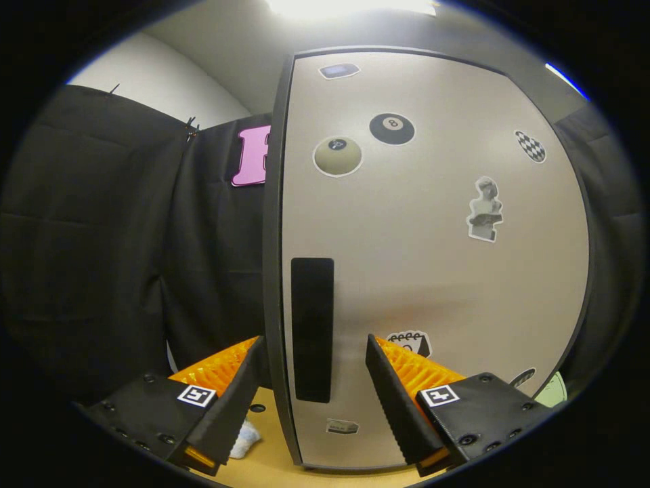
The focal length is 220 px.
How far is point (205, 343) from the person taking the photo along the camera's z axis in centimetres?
65.6

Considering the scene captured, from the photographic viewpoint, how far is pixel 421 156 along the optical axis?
16.5cm

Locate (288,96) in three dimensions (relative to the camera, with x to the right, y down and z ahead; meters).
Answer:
(-0.042, -0.205, 0.204)

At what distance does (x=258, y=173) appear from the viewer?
734 mm

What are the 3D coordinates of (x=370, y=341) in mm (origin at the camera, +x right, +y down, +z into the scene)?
(34, 81, 141)

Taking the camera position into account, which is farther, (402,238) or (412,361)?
(402,238)

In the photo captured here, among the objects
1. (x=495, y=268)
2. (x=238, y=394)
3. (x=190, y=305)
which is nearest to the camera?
(x=238, y=394)

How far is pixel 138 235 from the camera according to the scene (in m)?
0.695

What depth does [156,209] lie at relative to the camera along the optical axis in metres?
0.723

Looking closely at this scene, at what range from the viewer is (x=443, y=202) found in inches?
6.27

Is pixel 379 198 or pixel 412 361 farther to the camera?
pixel 379 198

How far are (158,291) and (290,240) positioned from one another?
0.842m

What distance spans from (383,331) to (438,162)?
0.567ft

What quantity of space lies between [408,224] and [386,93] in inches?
6.68

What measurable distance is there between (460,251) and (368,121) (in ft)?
0.524

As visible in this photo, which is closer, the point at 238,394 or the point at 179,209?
the point at 238,394

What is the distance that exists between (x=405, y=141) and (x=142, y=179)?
44.97 inches

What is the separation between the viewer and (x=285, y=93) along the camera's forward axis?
20.5cm

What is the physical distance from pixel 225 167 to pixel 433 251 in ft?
2.868

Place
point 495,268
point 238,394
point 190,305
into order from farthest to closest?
point 190,305, point 495,268, point 238,394

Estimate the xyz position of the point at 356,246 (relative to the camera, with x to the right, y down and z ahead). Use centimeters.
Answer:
(2.6, 0.2, 17.5)

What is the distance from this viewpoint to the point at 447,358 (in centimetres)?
14.8

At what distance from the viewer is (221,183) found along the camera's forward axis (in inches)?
30.02
